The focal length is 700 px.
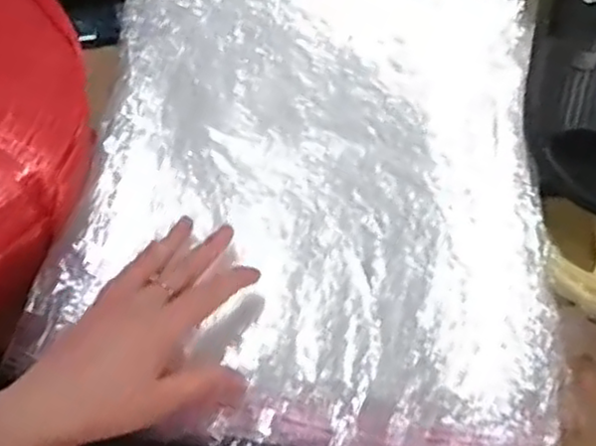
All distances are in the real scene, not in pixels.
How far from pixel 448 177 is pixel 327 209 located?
10.4 centimetres

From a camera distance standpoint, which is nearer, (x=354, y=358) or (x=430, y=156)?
(x=354, y=358)

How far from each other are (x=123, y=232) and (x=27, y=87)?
0.127 m

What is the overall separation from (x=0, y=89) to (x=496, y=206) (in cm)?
38.7

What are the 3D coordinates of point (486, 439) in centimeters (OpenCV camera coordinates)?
(12.4, 14.1, 49.6)

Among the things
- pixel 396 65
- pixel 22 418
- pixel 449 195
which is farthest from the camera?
pixel 396 65

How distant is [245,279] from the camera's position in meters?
0.491

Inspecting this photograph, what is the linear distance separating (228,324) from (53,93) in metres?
0.206

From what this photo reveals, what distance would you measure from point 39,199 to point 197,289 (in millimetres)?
124

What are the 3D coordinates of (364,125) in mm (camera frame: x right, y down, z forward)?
(57, -85, 604)

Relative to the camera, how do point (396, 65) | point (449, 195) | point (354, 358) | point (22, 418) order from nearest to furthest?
point (22, 418)
point (354, 358)
point (449, 195)
point (396, 65)

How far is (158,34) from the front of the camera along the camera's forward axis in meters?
0.612

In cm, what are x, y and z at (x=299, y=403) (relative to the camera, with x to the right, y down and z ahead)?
(0.0, 11.9, 49.2)

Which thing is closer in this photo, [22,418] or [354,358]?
[22,418]

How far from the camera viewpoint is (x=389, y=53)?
2.114ft

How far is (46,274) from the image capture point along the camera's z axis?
499 mm

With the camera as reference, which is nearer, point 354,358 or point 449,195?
point 354,358

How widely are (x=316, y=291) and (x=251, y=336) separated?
0.060m

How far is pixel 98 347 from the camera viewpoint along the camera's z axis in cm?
43.4

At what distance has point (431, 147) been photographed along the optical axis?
1.951 ft

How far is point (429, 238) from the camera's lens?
557 mm

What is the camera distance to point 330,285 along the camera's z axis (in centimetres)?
53.3

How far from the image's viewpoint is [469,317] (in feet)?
1.745
